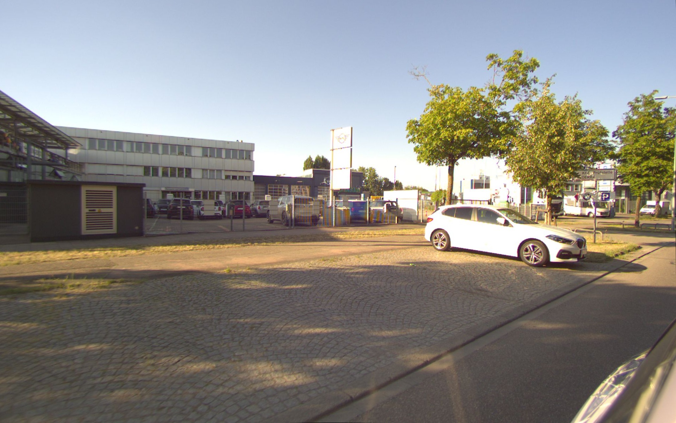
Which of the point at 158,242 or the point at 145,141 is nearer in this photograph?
the point at 158,242

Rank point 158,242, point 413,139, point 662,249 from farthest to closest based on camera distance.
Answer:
point 413,139
point 662,249
point 158,242

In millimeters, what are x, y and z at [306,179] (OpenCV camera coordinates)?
(-5788, -5681, 75523)

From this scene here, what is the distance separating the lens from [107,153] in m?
53.9

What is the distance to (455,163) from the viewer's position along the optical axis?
19256 millimetres

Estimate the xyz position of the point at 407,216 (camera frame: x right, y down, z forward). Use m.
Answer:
(5.22, 0.59, 24.46)

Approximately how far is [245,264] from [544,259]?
7.15 metres

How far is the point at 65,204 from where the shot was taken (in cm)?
1085

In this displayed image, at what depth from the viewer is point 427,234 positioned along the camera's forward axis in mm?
11208

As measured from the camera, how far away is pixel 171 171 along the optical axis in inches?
2297

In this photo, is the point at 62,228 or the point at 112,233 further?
the point at 112,233

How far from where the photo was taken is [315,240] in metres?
12.0

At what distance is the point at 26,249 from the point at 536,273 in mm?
12345

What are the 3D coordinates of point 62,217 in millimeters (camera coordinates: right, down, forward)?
(-8376, 294, 10793)

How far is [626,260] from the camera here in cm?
985

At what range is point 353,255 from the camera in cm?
926

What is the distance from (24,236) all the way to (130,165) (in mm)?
49658

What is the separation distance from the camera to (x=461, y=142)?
1830cm

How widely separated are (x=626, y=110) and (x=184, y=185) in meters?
57.2

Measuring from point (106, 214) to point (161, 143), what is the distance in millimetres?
51166

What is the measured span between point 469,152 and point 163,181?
51.5 metres

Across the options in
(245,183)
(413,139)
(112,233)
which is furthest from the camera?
(245,183)

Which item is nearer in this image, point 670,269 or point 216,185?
point 670,269
